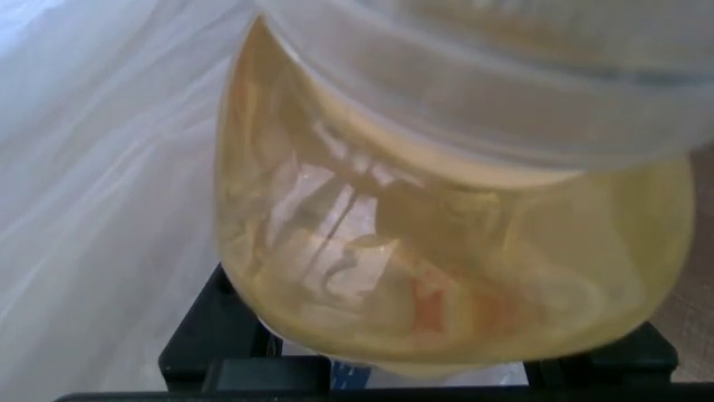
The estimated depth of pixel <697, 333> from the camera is 17.7 centimetres.
